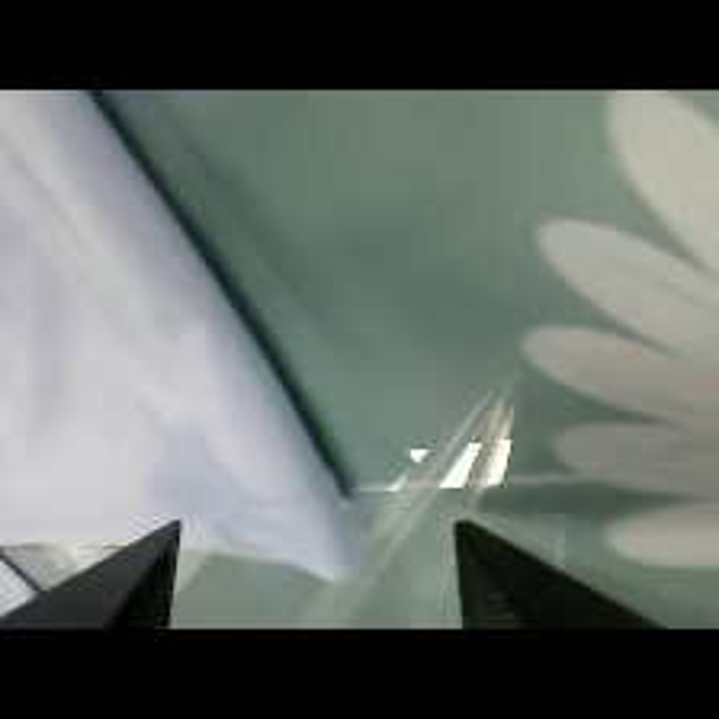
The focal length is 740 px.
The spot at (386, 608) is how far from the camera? 23.9 cm.
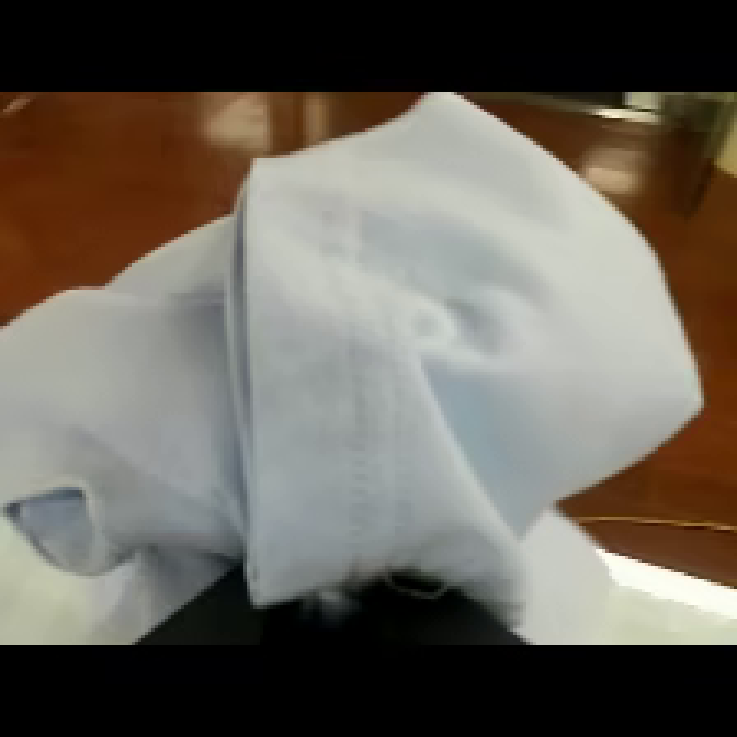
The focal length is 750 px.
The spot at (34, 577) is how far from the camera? 68.3 cm.
